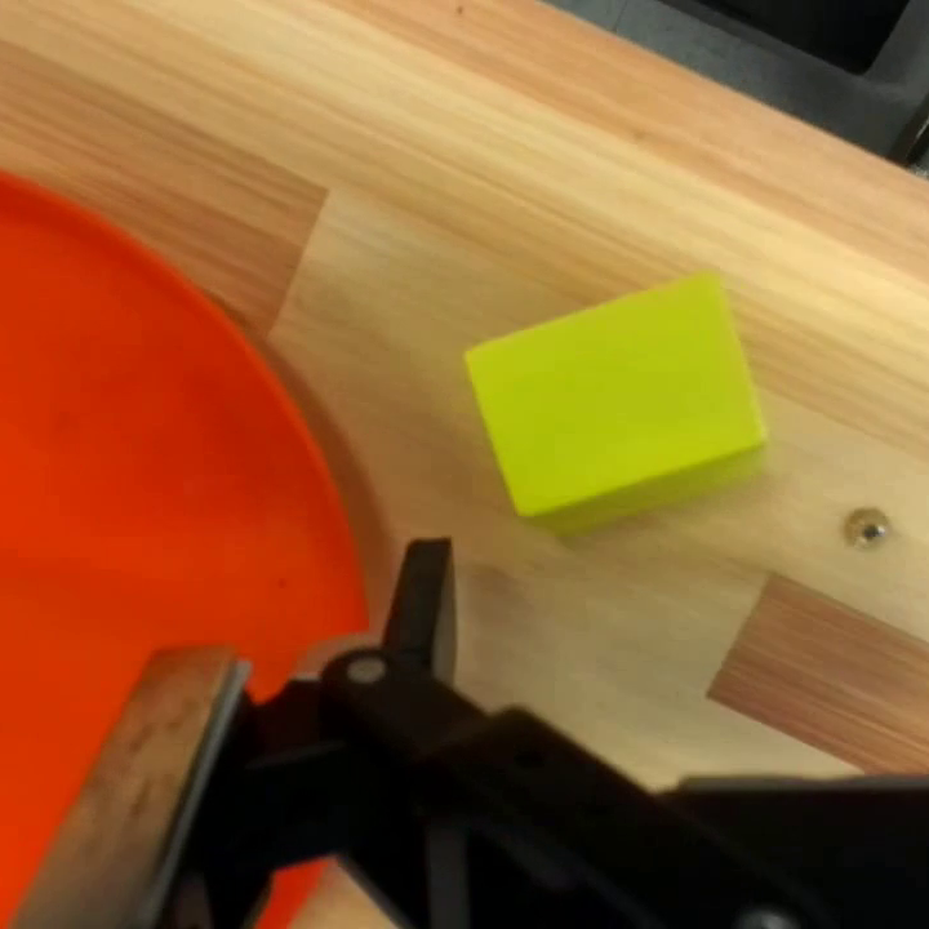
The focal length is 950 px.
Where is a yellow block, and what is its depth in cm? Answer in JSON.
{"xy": [614, 395], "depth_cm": 14.9}
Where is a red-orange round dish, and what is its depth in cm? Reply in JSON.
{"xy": [35, 498], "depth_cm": 19.7}
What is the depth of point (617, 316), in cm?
14.7
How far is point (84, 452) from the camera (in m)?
0.195
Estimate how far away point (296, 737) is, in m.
0.111
